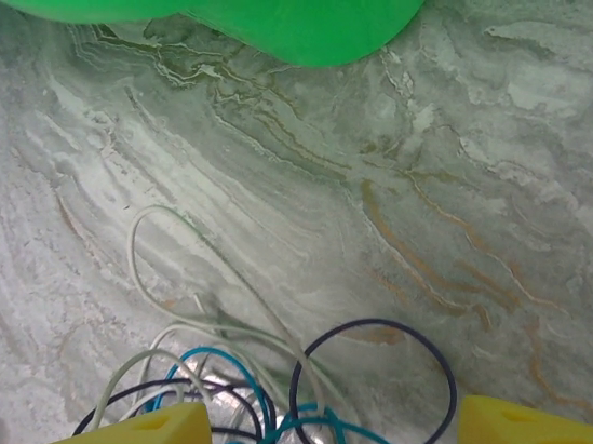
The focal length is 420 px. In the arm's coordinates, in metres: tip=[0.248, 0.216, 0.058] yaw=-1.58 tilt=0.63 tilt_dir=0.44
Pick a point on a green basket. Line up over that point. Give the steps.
Green basket: pixel (319, 38)
Where the gripper would land: (374, 385)
Error right in the image ≈ -0.006 m
Error up in the image ≈ 0.101 m
Image right, in the arm's axes = (cos(yaw), sin(yaw)) = (cos(-1.58), sin(-1.58)) = (-0.009, -1.000)
Image up, in the arm's axes = (-sin(yaw), cos(yaw)) = (1.000, -0.009)
Move = error right × image right + error up × image up = -0.006 × (-0.009, -1.000) + 0.101 × (1.000, -0.009) = (0.101, 0.005) m
Goal = tip + move = (0.248, 0.216) + (0.101, 0.005) = (0.349, 0.221) m
Distance to move = √(0.101² + 0.005²) = 0.101 m
Lined up already (within 0.02 m)? 0.101 ≥ 0.02, so no
